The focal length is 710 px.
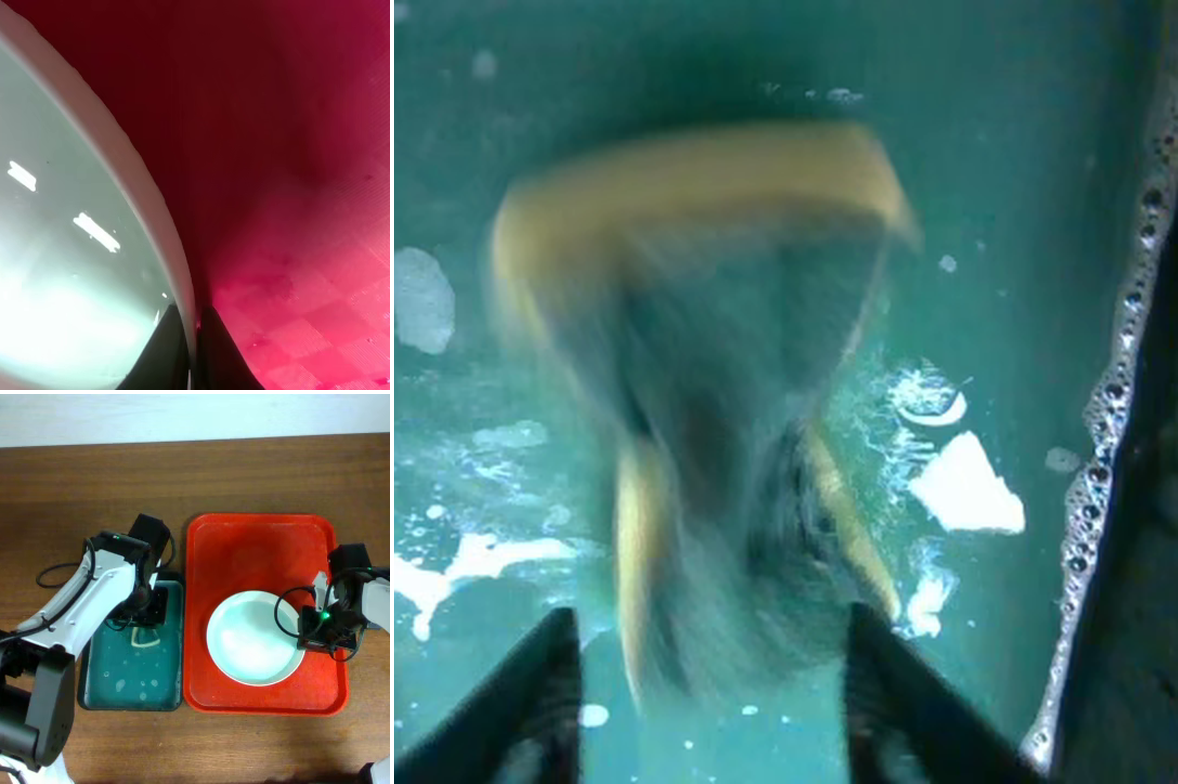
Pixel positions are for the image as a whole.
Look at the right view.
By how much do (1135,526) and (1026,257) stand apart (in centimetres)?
5.3

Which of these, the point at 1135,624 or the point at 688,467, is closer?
the point at 688,467

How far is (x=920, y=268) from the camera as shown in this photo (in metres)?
0.12

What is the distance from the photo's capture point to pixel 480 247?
4.38 inches

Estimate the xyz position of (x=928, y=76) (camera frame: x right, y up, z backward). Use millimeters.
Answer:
(20, 46, -105)

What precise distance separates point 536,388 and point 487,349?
1.1 centimetres

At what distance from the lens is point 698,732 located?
16.3 cm

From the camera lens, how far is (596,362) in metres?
0.10

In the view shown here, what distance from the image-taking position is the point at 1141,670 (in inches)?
5.34

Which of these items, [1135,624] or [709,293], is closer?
[709,293]

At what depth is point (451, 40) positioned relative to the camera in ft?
0.32

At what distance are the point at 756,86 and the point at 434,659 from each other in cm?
13.7

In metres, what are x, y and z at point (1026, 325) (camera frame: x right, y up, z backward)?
(0.040, 0.011, -0.124)

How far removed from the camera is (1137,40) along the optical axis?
0.10 meters

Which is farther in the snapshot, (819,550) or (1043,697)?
(1043,697)

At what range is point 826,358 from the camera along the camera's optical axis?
0.11 m

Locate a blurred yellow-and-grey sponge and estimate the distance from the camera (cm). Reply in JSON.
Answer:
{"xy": [717, 327], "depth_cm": 9.9}
